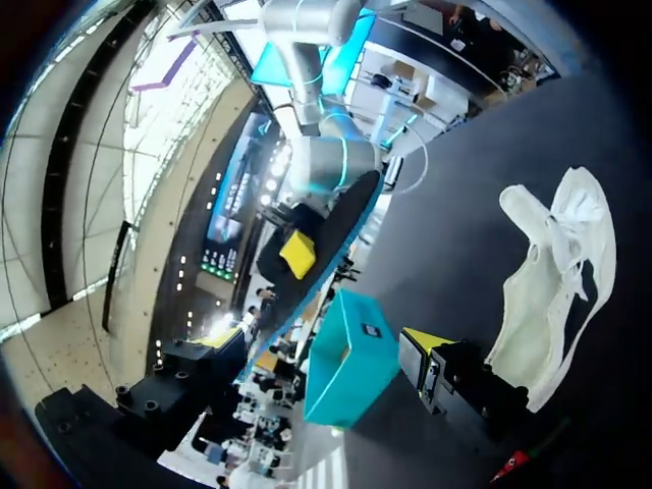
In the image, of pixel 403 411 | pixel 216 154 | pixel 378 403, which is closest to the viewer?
pixel 403 411

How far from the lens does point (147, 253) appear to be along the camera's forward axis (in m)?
4.540

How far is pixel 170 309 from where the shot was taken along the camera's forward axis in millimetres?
5537

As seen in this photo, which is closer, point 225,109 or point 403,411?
point 403,411

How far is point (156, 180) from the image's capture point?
4.155 metres

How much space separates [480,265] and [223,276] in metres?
7.189

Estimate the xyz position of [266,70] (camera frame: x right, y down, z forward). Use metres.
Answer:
(-0.381, -1.183, 1.021)

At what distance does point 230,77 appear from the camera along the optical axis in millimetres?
4010

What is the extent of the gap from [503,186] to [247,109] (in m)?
7.244

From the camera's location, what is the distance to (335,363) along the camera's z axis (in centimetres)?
77.5

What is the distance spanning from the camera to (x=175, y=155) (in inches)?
169.03

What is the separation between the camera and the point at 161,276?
4.881m

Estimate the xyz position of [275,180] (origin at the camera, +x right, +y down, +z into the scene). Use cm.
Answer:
(-146.9, -208.8, 620.0)

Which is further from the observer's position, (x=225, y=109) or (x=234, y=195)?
(x=234, y=195)

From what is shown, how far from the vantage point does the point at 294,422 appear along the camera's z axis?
142.99 inches

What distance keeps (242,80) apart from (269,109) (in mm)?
1376

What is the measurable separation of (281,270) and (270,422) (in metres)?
5.671

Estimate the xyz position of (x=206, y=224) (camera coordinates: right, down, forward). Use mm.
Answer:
(-3625, -772, 5917)

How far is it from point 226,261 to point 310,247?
698.9 cm

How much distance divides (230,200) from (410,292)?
21.584ft

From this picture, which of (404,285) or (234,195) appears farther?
(234,195)

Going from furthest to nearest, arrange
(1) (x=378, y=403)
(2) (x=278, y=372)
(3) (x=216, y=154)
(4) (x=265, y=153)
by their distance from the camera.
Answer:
(4) (x=265, y=153) → (3) (x=216, y=154) → (2) (x=278, y=372) → (1) (x=378, y=403)

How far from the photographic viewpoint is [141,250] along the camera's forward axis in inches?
175.63
